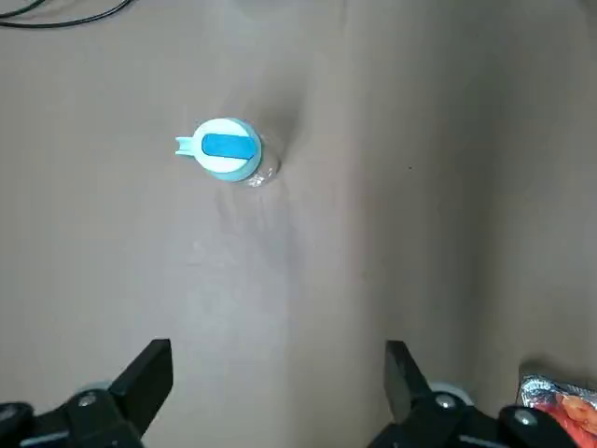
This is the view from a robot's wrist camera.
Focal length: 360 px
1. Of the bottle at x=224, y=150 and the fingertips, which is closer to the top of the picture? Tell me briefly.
The bottle at x=224, y=150 is nearer the top of the picture than the fingertips.
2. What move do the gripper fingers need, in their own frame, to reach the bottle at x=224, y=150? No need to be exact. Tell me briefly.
Go 7 cm left, 10 cm up and 21 cm forward.
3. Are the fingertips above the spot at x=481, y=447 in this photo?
Yes.
